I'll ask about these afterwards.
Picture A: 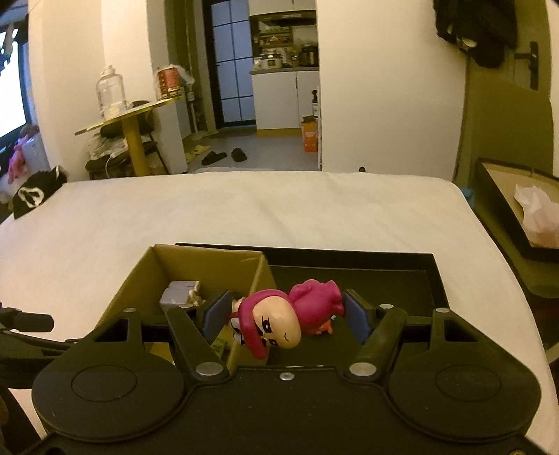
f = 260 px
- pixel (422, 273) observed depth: 35.8 cm
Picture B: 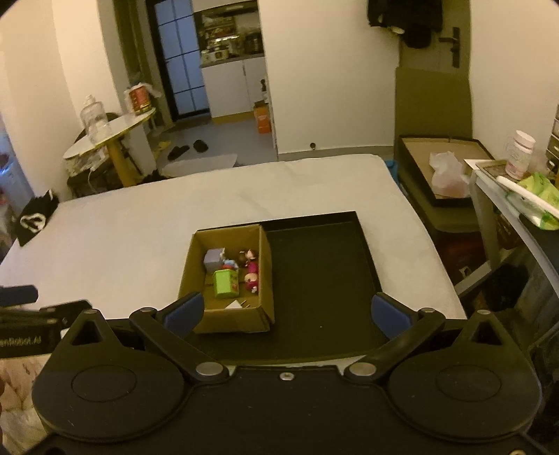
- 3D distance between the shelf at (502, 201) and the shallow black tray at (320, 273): 39.0 cm
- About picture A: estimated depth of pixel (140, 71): 136.3 cm
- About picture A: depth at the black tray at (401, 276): 35.9 cm
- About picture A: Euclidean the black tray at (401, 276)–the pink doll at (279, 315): 29.6 cm
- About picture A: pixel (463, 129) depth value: 127.9 cm
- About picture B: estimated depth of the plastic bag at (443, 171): 69.5 cm
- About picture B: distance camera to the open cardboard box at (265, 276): 47.5 cm
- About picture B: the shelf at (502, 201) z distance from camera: 32.8 cm
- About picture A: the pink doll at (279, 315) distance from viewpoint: 12.1 cm
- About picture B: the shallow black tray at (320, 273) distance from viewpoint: 54.4 cm
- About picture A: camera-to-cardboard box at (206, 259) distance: 29.5 cm
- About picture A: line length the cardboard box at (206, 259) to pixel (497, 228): 61.7 cm
